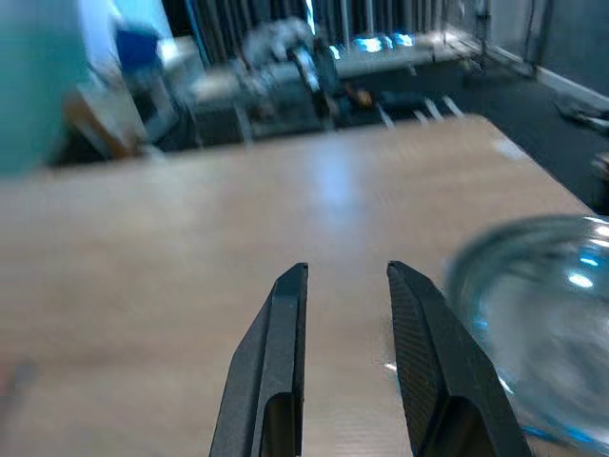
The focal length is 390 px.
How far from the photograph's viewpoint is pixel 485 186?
1.435 ft

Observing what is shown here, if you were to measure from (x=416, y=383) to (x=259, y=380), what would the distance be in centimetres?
3.3

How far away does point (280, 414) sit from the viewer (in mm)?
65

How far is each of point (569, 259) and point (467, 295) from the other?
0.213ft

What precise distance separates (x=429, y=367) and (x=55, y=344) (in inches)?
14.08

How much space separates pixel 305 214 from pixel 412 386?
1.201ft

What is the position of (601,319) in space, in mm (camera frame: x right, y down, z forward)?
(160, 52, 205)

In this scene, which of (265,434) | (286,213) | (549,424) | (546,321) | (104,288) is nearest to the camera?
(265,434)

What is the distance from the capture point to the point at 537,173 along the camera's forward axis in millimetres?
444

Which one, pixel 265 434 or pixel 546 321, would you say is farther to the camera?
pixel 546 321

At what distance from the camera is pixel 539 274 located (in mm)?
234

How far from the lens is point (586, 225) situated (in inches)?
9.29

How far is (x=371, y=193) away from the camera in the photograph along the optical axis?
0.459m

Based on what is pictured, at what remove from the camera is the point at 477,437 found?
62 millimetres

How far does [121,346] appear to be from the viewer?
12.34 inches

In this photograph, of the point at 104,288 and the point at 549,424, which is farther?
the point at 104,288

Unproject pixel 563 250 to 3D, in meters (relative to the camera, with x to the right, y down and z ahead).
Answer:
(0.160, 0.018, 0.235)

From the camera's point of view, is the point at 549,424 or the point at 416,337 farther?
the point at 549,424

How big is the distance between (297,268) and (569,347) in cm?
18.6

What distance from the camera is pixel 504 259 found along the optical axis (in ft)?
0.797

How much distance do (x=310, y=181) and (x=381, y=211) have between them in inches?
4.73

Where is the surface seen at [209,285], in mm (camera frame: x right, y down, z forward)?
(-89, 59, 363)

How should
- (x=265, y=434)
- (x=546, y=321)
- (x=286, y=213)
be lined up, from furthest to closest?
(x=286, y=213)
(x=546, y=321)
(x=265, y=434)
